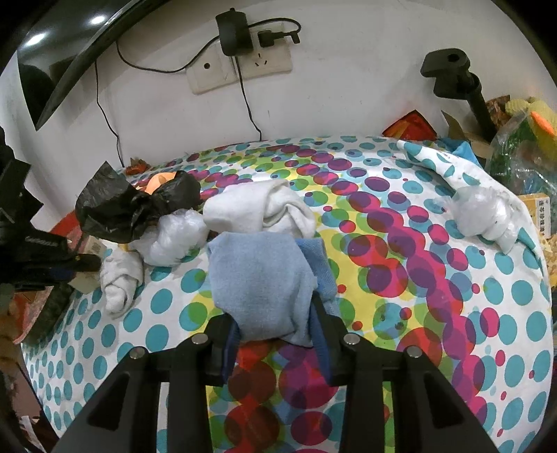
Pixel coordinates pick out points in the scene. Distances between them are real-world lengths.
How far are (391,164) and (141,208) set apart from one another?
269 mm

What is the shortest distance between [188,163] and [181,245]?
0.803 ft

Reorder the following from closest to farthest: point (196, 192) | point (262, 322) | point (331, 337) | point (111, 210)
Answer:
1. point (331, 337)
2. point (262, 322)
3. point (111, 210)
4. point (196, 192)

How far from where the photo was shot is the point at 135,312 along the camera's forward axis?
0.516 feet

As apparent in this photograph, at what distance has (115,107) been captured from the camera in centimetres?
30.6

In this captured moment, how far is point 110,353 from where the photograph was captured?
0.426ft

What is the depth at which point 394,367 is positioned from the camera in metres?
0.06

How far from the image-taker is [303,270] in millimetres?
111

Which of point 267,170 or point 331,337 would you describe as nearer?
point 331,337

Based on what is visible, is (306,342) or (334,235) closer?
(306,342)

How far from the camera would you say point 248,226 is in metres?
0.15

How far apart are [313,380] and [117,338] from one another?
0.17 meters

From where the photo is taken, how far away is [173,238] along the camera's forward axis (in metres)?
0.17

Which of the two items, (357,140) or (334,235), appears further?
(357,140)

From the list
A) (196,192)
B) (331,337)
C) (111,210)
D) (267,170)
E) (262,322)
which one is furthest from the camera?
(267,170)

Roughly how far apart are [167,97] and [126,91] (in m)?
0.12

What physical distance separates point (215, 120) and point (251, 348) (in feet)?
1.17

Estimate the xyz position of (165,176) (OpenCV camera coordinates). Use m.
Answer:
(-0.138, -0.082, 0.238)

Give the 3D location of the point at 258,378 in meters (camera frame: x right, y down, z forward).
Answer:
(-0.009, 0.082, 0.108)

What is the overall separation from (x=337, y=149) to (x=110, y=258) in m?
0.31

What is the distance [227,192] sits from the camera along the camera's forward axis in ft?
0.53

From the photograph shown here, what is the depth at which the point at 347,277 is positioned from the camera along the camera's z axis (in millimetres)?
142

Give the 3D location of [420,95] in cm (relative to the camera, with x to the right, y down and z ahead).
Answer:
(22.3, -22.2, 21.1)
